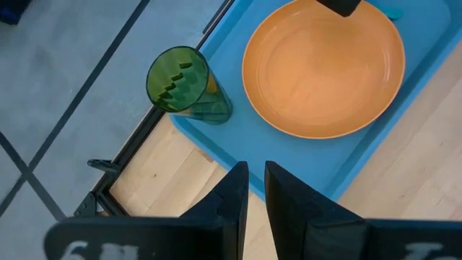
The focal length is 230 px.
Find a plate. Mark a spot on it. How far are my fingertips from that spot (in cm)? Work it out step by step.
Where the fingertips would meet: at (254, 173), depth ~ 11.0 cm
Plate: at (323, 63), depth ~ 39.7 cm
Forward = object depth - fingertip depth = 39.7 - 11.0 = 28.7 cm
Right of the fingertips ~ 14.4 cm
Down from the fingertips ~ -13.6 cm
Total distance = sqrt(forward**2 + right**2 + down**2) = sqrt(28.7**2 + 14.4**2 + (-13.6)**2) = 34.9 cm
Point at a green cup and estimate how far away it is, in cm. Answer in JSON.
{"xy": [186, 93], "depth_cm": 36.5}
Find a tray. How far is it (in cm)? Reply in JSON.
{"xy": [326, 162], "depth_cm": 37.8}
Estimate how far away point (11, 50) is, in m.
2.068
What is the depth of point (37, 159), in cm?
179.1
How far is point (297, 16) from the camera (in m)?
0.409
